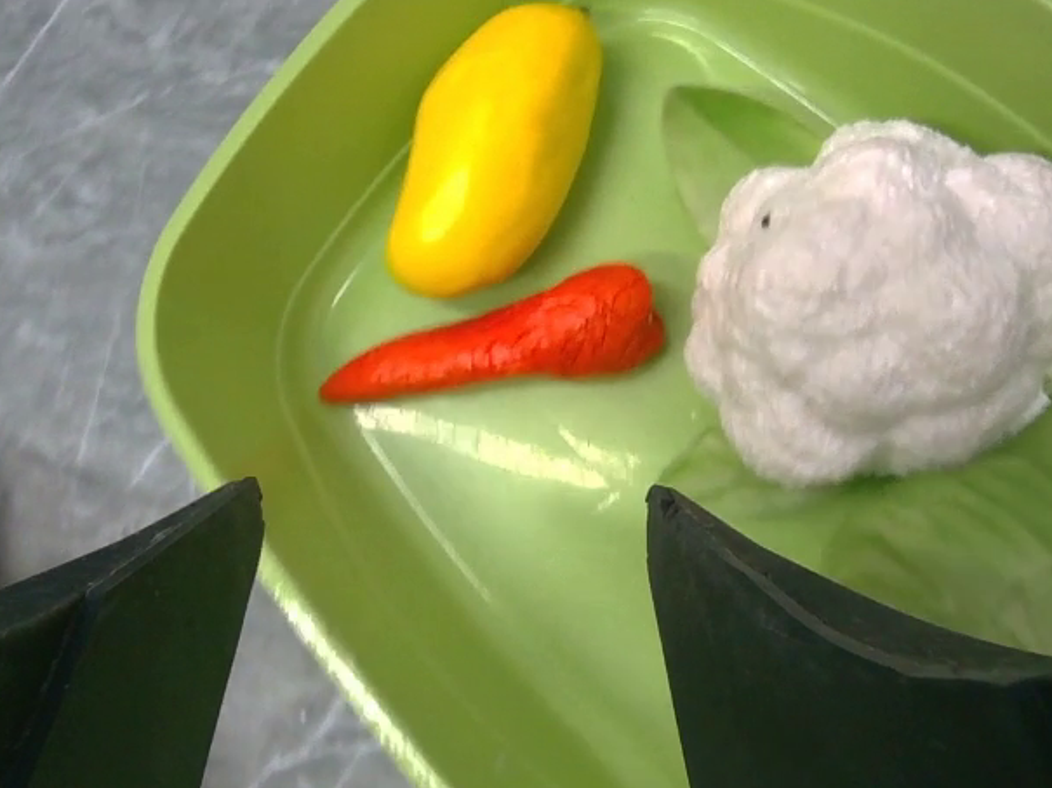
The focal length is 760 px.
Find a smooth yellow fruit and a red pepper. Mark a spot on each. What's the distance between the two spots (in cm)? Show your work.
Smooth yellow fruit: at (508, 105), depth ≈ 26.7 cm
Red pepper: at (585, 329), depth ≈ 27.4 cm
Difference across the image ≈ 8.4 cm
Depth difference = 27.4 − 26.7 = 0.7 cm
Total distance = √(difference across the image² + depth difference²) = √(8.4² + 0.7²) = 8.4 cm
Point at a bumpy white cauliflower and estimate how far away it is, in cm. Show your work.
Location: (906, 282)
Opposite edges: (822, 147), (975, 453)
Size in the image = √((975 − 822)² + (453 − 147)²) = 342 px
Physical size ≈ 9.7 cm
Distance = focal length × physical size / size in the image = 760 × 9.7 / 342 = 21.6 cm
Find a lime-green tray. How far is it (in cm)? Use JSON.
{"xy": [451, 569], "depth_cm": 30.5}
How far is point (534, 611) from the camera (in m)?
0.297
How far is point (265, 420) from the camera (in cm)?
29.6
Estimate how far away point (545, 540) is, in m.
0.299
